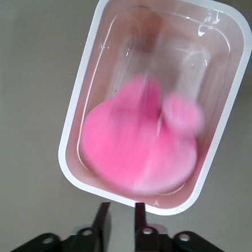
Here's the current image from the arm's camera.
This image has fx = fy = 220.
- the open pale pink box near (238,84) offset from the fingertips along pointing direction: 6.4 inches.
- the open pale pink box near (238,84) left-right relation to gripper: Right.
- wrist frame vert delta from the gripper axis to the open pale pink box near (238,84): 4.6 inches up.
